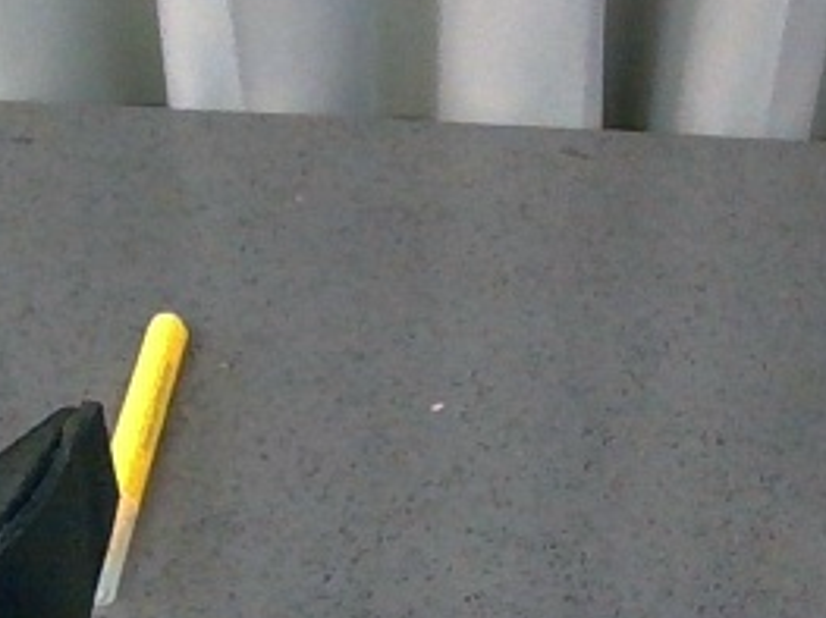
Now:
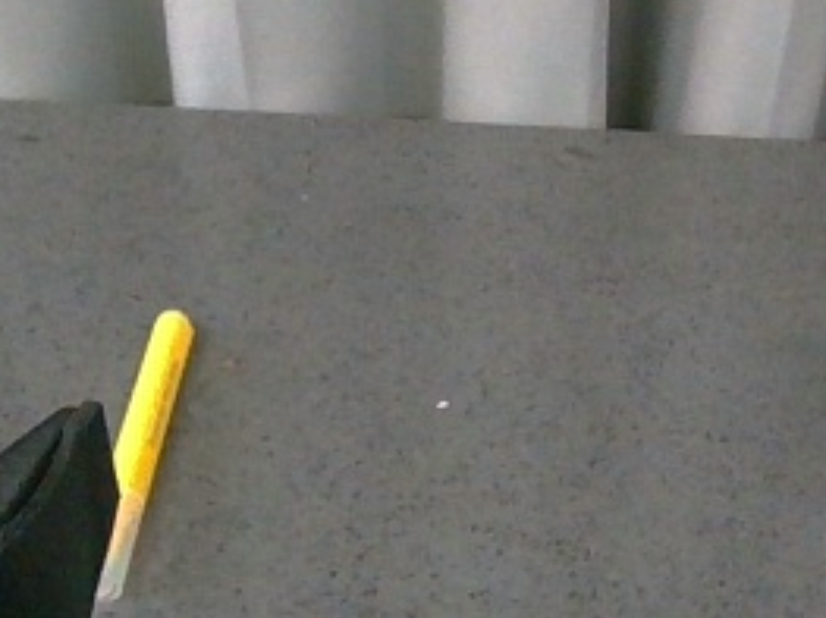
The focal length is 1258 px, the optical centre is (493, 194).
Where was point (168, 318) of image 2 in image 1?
[162, 320]
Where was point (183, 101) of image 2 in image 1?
[177, 103]
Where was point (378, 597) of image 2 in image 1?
[372, 601]
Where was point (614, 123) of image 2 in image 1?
[609, 124]
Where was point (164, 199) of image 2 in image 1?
[159, 201]
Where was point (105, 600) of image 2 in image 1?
[101, 603]
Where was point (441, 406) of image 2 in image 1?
[436, 408]
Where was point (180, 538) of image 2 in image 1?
[174, 541]
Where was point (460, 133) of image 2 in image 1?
[455, 134]
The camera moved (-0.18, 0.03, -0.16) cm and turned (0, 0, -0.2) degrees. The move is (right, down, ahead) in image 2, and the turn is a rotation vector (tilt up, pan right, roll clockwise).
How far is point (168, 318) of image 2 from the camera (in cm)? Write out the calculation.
In image 1: (162, 320)
Lens distortion: small
Without the rotation = (162, 320) rotated by (0, 0, 0.2) degrees = (162, 319)
Parallax in x = 162 - 168 = -6 px, too small to triangulate
Depth ≈ 49.4 cm
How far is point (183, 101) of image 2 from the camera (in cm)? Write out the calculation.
In image 1: (177, 103)
Lens distortion: small
Without the rotation = (177, 103) rotated by (0, 0, 0.2) degrees = (177, 102)
Parallax in x = 177 - 183 = -6 px, too small to triangulate
Depth ≈ 67.8 cm
